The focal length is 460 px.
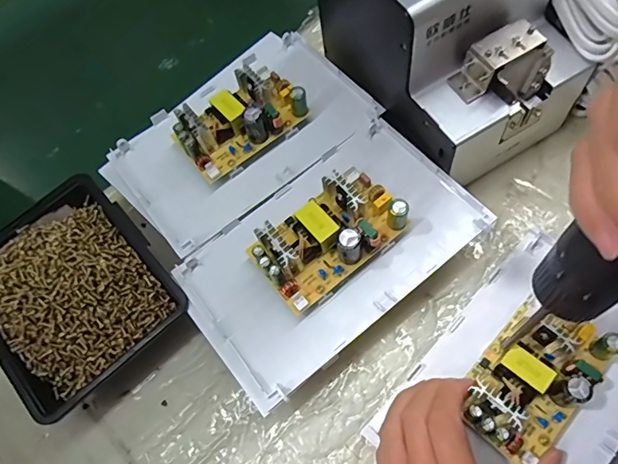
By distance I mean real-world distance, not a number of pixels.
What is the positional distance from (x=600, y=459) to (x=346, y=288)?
0.19 meters

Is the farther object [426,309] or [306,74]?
[306,74]

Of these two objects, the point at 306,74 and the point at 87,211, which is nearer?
the point at 87,211

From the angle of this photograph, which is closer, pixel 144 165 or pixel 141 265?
pixel 141 265

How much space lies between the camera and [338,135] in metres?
0.37

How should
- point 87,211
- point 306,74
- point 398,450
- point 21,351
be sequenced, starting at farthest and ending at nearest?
point 306,74, point 87,211, point 21,351, point 398,450

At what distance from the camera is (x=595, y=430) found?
28.7 cm

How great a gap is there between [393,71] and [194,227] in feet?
0.62

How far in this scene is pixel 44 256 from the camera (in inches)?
12.54

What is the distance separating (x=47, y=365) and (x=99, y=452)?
0.07 metres

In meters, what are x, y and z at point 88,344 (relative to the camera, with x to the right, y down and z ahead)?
(-0.148, 0.076, 0.308)

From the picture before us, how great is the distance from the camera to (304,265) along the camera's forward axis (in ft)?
1.00

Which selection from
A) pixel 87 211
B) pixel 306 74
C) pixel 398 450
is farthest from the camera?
pixel 306 74

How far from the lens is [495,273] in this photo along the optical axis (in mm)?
340

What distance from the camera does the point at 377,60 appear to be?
0.36m

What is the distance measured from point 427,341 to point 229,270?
149 millimetres

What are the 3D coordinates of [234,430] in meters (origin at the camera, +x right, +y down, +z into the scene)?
(-0.052, 0.138, 0.318)

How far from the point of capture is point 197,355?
13.50 inches

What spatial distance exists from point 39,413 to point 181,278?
0.403 feet

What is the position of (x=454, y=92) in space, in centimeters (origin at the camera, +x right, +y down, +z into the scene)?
(10.4, -10.0, 32.7)

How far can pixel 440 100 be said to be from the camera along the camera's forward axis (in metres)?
0.32

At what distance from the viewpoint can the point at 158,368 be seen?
34.4 centimetres

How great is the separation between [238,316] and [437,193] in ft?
0.54
